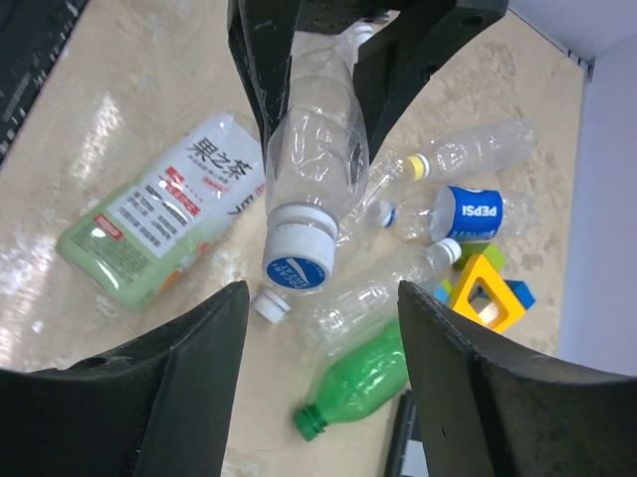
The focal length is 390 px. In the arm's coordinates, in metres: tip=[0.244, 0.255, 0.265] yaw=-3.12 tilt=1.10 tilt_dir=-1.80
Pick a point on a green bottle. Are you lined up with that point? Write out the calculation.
Green bottle: at (368, 377)
Going straight down, the gripper lands at: (302, 293)
Offset right in the picture ≈ 0.145 m
Offset up in the picture ≈ -0.072 m
Picture right, in the arm's axes = (cos(yaw), sin(yaw)) = (cos(-3.12), sin(-3.12)) = (-1.000, -0.022)
Picture up, in the arm's axes = (-sin(yaw), cos(yaw)) = (0.022, -1.000)
Move = offset right * picture right + offset up * picture up = 0.145 * (-1.000, -0.022) + (-0.072) * (0.022, -1.000) = (-0.147, 0.069) m
Target = tip + move = (0.244, 0.255) + (-0.147, 0.069) = (0.097, 0.324) m
Distance to move = sqrt((-0.147)^2 + 0.069^2) = 0.162 m
Lined up (within 0.02 m)? 0.162 >= 0.02, so no
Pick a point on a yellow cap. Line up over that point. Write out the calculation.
Yellow cap: at (421, 166)
Going straight down, the gripper lands at: (302, 293)
Offset right in the picture ≈ 0.220 m
Offset up in the picture ≈ 0.154 m
Picture right, in the arm's axes = (cos(yaw), sin(yaw)) = (cos(-3.12), sin(-3.12)) = (-1.000, -0.022)
Picture up, in the arm's axes = (-sin(yaw), cos(yaw)) = (0.022, -1.000)
Move = offset right * picture right + offset up * picture up = 0.220 * (-1.000, -0.022) + 0.154 * (0.022, -1.000) = (-0.217, -0.159) m
Target = tip + move = (0.244, 0.255) + (-0.217, -0.159) = (0.027, 0.096) m
Distance to move = sqrt((-0.217)^2 + (-0.159)^2) = 0.269 m
Lined up already (within 0.02 m)? 0.269 >= 0.02, so no
